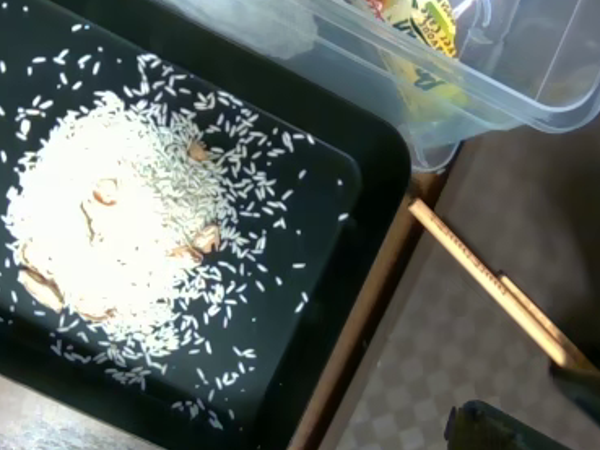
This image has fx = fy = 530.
How much larger is the depth of the spot at pixel 508,312 than that of the spot at pixel 114,4? -> About 6.4 cm
Can you estimate how far the spot at pixel 508,312 is from the spot at pixel 306,429? -> About 13.4 cm
Say the depth of the spot at pixel 306,429. -> About 29.0 cm
Would you say the spot at pixel 4,429 lies more than 60 cm from where the camera is? -> No
Determine whether the spot at pixel 98,64 is located at a distance greater than 50 cm from the camera. -> No
